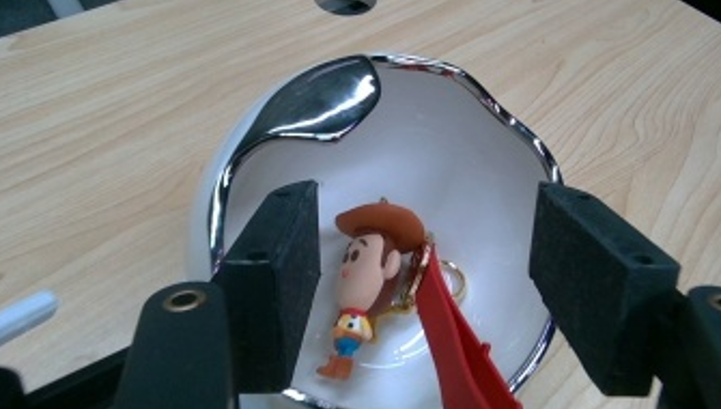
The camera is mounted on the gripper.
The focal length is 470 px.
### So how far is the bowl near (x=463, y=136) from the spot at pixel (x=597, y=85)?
19.8 centimetres

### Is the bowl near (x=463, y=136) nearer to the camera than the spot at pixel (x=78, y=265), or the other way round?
the bowl near (x=463, y=136)

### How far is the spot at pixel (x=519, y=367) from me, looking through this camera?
14.8 centimetres

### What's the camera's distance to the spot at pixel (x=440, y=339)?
15.5 centimetres

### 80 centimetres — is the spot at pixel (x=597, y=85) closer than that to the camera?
yes

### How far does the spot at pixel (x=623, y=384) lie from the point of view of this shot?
7.5 centimetres

